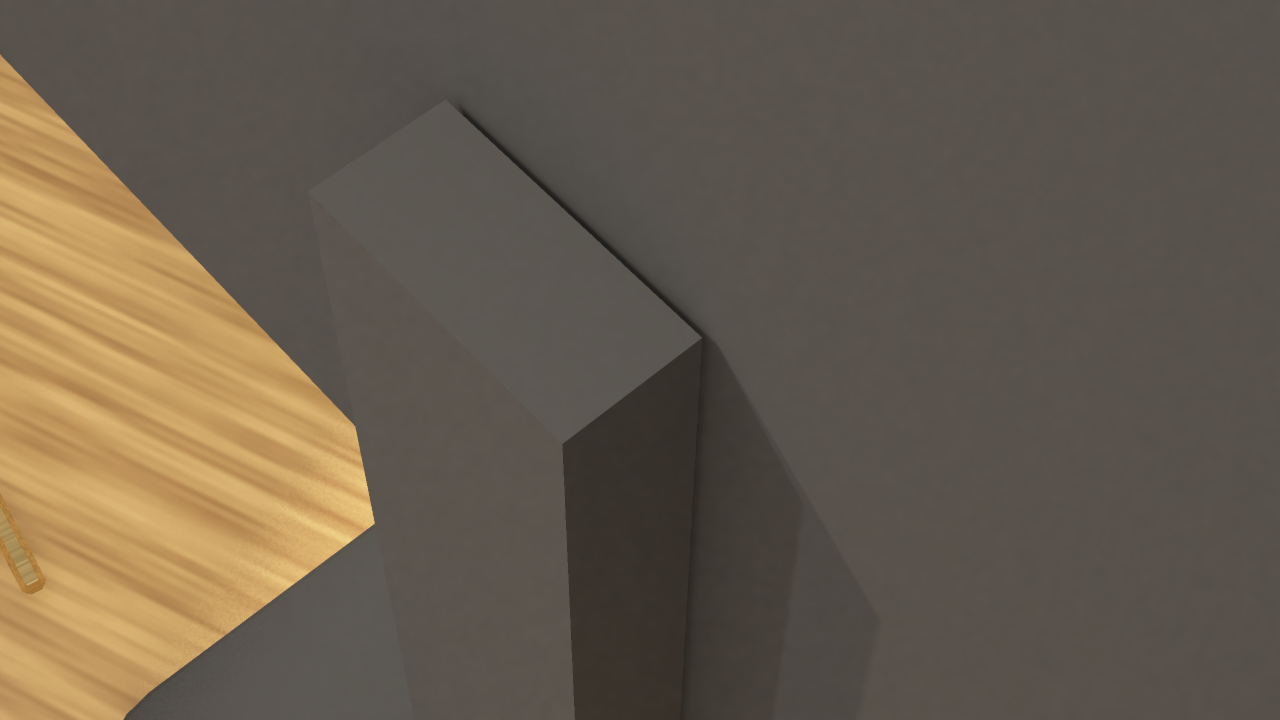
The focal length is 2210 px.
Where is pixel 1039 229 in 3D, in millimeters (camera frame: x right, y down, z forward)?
(40, -13, 222)

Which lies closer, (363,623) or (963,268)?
(963,268)

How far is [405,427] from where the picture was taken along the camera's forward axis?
344mm

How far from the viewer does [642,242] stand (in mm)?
300

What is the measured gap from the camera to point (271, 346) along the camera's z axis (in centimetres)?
62.9

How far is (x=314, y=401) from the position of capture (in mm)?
620

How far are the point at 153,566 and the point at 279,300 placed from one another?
6.14 inches

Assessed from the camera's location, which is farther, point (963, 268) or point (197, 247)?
point (197, 247)

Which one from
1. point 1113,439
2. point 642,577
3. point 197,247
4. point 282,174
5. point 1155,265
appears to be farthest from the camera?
point 197,247

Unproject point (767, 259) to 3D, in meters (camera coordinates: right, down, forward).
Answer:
(0.016, -0.012, 0.273)

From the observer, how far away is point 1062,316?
228 mm

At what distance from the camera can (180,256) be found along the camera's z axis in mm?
646

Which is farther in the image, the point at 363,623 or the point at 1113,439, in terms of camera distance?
the point at 363,623

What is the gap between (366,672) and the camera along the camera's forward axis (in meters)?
0.565

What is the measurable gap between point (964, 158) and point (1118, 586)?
58 mm

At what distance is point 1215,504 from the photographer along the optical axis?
0.742 feet

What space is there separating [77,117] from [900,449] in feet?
0.948

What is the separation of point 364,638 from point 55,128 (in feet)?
0.669

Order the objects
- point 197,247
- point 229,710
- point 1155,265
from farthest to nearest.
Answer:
1. point 229,710
2. point 197,247
3. point 1155,265

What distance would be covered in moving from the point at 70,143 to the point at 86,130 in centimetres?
16.8

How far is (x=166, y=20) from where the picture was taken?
409 mm

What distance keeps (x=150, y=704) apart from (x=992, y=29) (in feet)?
1.324

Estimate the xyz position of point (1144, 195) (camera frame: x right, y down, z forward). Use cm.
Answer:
(4.7, -1.5, 20.5)
